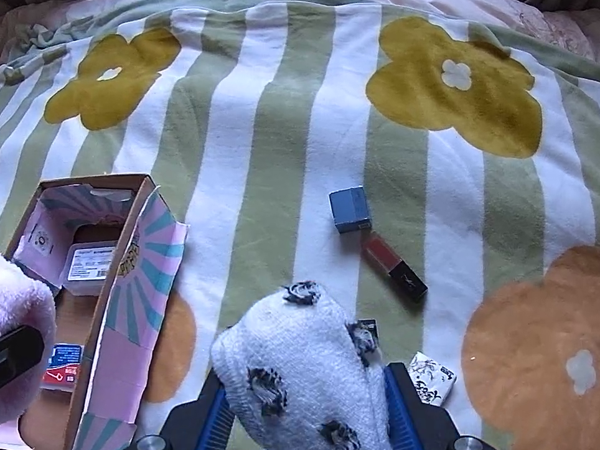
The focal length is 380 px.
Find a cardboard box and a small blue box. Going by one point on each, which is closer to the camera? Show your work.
Cardboard box: pixel (86, 426), depth ≈ 25.8 cm
Small blue box: pixel (348, 203), depth ≈ 38.2 cm
Comparison: 25.8 < 38.2
Closer: cardboard box
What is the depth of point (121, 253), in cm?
31.5
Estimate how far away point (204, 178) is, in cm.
45.0
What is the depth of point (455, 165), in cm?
38.6
